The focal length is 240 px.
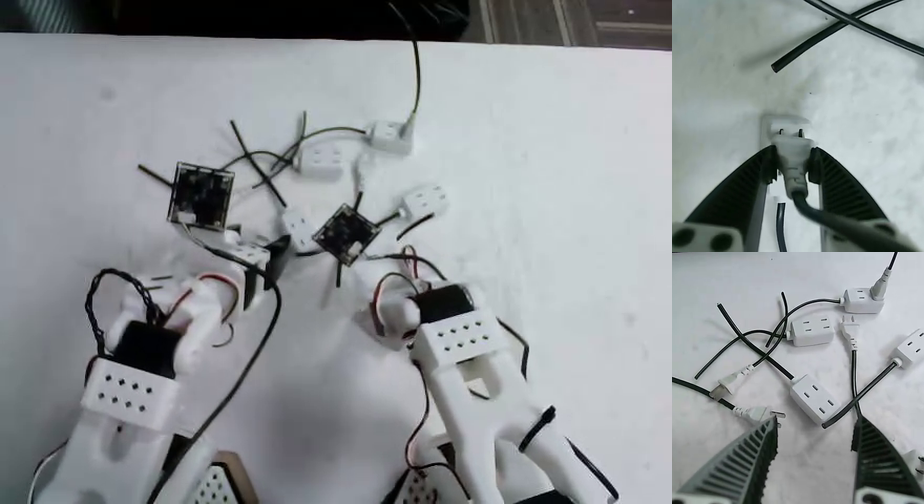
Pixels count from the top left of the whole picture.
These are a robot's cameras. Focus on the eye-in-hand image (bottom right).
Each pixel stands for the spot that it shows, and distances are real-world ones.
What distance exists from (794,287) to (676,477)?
0.236 meters

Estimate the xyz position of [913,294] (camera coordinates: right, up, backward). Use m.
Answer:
(0.132, 0.096, -0.282)

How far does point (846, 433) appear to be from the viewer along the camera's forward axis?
21.6 centimetres

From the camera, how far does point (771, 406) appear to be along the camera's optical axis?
0.222m

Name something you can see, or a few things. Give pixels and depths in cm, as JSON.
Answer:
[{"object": "loose white plug", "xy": [756, 414], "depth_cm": 21.1}, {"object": "white outlet socket", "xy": [815, 398], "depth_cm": 21.5}]

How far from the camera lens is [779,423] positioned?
212 mm

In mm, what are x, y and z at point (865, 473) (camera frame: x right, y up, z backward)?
(24, -34, -88)

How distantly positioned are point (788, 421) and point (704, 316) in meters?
0.152

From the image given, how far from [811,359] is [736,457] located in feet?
0.539

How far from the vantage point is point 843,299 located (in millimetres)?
275

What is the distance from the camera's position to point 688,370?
0.770 ft

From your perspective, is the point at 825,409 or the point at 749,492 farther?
the point at 825,409

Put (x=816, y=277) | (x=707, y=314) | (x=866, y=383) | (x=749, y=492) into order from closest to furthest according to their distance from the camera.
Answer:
(x=749, y=492)
(x=866, y=383)
(x=707, y=314)
(x=816, y=277)

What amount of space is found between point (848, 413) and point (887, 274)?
0.152 m

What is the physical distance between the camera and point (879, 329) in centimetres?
26.0

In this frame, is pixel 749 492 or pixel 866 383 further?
pixel 866 383

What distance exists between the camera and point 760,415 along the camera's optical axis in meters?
0.210

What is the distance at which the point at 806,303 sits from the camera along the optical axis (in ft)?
0.907
